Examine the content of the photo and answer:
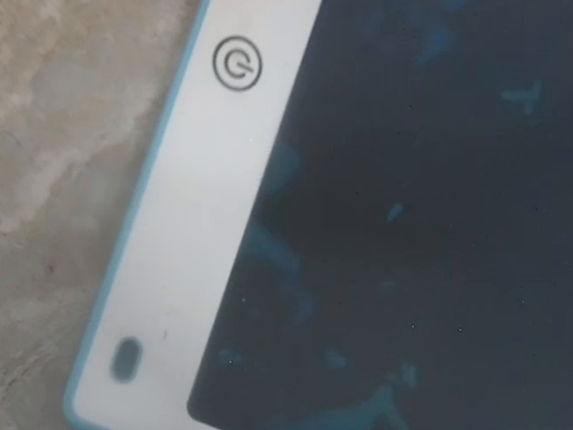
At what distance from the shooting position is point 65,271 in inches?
5.38

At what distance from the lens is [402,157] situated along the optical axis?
16.7cm

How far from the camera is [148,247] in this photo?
0.462 ft

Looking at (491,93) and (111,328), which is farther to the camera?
(491,93)

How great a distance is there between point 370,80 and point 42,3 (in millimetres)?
84

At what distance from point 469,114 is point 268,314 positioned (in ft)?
0.239

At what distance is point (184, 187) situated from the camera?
147 millimetres

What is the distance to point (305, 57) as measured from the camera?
0.163m

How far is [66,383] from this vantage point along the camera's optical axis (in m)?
0.132

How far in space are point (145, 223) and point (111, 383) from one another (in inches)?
1.47

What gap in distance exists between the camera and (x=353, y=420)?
150mm

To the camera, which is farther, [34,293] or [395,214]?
[395,214]

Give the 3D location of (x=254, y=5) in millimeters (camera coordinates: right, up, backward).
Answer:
(-10, 47, -162)

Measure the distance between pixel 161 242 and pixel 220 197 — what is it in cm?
1.8

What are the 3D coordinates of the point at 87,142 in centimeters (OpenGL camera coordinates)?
(-5.0, 1.7, -14.4)

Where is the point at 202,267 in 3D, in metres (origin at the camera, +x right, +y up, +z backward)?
(-0.021, -0.012, -0.144)

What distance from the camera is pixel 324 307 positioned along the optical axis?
152 millimetres

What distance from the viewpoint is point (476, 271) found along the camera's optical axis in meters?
0.168

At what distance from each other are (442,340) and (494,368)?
0.052 feet

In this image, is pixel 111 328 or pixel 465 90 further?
pixel 465 90

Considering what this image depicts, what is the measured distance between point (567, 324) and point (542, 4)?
80mm
